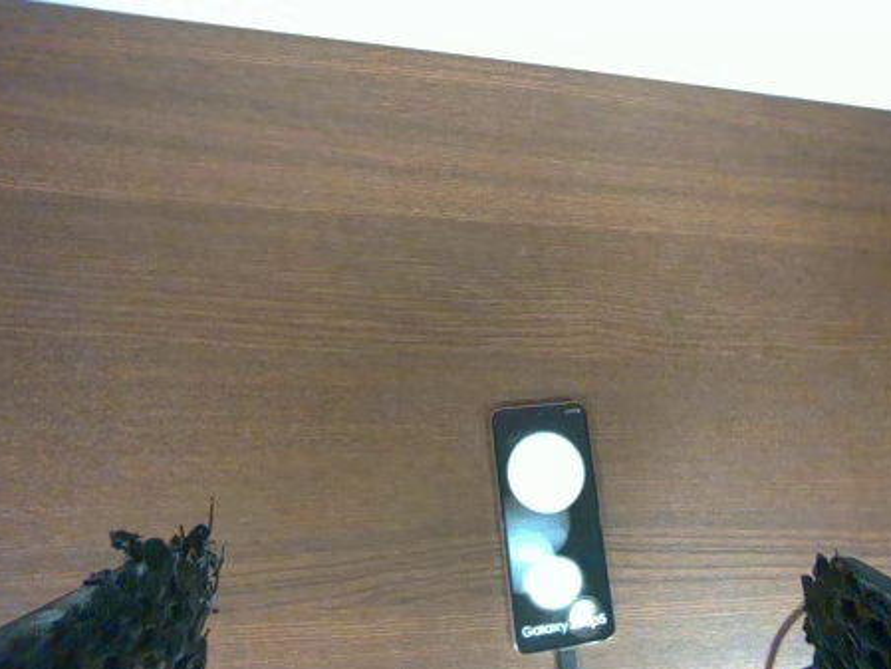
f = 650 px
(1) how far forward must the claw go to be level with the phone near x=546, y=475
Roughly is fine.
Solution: 0.30 m.
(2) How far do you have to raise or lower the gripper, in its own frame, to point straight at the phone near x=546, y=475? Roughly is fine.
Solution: 0.20 m down.
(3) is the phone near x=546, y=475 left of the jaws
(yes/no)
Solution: No.
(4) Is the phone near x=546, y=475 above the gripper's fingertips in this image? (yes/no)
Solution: Yes.
